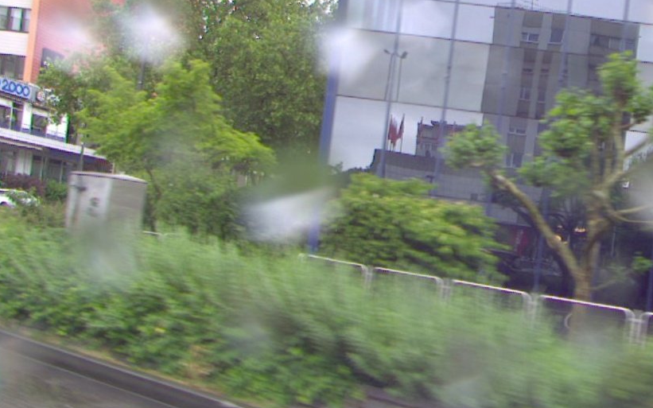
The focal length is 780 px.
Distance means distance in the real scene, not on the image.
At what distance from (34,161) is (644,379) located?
7162 centimetres

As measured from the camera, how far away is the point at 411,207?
40.5ft

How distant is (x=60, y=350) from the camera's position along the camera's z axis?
8.13m

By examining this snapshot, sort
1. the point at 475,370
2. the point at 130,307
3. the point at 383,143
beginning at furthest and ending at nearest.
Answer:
the point at 383,143
the point at 130,307
the point at 475,370

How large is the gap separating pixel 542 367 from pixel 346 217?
7556mm

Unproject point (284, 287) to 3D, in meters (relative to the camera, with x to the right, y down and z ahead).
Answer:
(-0.35, 0.72, 7.14)

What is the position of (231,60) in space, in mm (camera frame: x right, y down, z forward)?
(-4327, -6561, 39689)

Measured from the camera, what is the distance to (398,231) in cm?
1234

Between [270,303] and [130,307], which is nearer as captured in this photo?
[270,303]

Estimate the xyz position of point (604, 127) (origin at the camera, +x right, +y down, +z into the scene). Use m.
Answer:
(5.47, -1.49, 14.96)

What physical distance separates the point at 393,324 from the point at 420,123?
13.8 metres

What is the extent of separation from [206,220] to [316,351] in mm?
10832

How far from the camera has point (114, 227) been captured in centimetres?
1018

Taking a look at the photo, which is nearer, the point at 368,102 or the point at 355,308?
the point at 355,308

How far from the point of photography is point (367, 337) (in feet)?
20.7

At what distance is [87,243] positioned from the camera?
9.69m

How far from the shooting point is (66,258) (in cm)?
958

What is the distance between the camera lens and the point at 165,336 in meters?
7.53

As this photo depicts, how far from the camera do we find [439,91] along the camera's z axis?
19500 mm

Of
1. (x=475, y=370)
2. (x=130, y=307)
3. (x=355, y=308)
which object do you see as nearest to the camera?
(x=475, y=370)

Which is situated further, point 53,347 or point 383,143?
point 383,143

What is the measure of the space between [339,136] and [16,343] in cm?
1252

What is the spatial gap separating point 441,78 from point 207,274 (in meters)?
12.6
